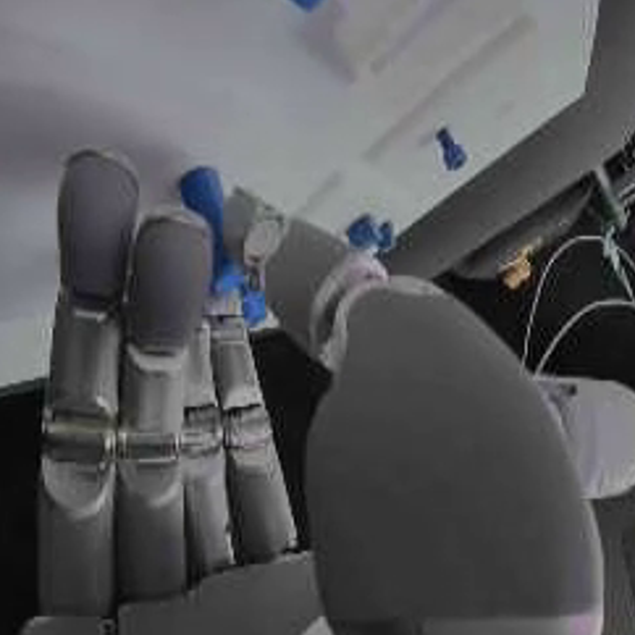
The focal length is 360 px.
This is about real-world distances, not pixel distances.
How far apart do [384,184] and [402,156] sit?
2.8cm

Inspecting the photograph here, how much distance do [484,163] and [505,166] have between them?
76 millimetres

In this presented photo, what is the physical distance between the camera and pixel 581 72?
0.205m

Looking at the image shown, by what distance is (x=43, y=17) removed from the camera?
5.8 cm

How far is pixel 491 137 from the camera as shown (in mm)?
243

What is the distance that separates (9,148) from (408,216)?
29.7cm

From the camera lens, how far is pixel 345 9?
0.105 metres

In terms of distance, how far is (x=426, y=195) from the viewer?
11.45 inches

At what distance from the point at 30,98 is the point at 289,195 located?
5.51 inches

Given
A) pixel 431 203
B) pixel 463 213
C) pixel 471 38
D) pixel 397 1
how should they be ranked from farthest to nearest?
pixel 463 213, pixel 431 203, pixel 471 38, pixel 397 1

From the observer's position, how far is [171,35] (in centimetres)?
8.5

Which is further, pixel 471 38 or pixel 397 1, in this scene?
pixel 471 38

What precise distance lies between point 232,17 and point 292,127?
5.9cm

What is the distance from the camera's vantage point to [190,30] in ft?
0.286

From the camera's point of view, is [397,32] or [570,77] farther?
[570,77]

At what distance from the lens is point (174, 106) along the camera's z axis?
10.4 centimetres

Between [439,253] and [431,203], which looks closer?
[431,203]

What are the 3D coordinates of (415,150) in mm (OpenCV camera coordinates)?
(63, -85, 212)

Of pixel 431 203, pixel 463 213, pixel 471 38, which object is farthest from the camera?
pixel 463 213

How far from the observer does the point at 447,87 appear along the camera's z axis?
6.59 inches

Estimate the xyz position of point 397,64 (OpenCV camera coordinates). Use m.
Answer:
(0.036, -0.089, 0.140)

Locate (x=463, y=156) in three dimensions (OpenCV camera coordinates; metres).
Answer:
(0.085, -0.076, 0.191)

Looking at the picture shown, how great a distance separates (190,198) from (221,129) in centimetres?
2.5
